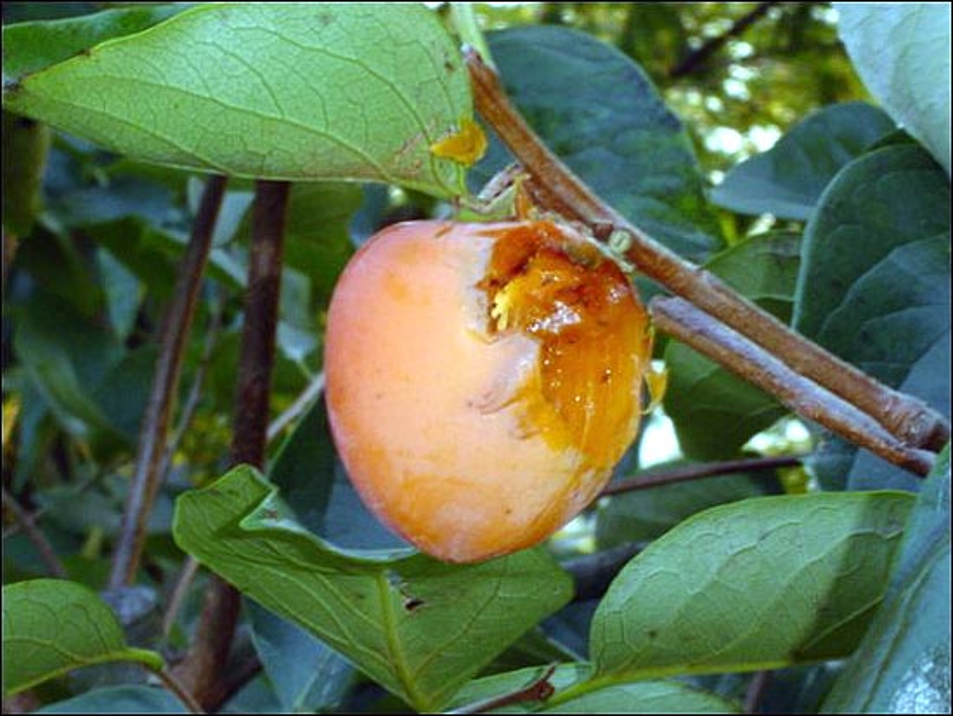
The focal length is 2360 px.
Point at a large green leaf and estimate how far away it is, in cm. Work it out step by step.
Location: (371, 592)
Endpoints: (177, 526), (513, 640)
Size in the image = √((513 - 177)² + (640 - 526)²) = 355 px
Physical size ≈ 7.7 cm
Distance = focal length · physical size / size in the image = 2360 · 7.7 / 355 = 51.2 cm
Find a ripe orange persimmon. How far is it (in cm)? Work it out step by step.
Location: (482, 382)
Endpoints: (447, 559), (517, 222)
Size in the image = √((517 - 447)² + (559 - 222)²) = 344 px
Physical size ≈ 6.6 cm
Distance = focal length · physical size / size in the image = 2360 · 6.6 / 344 = 45.3 cm
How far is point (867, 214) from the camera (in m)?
0.570
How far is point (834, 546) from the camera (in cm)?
47.6
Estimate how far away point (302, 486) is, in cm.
62.3
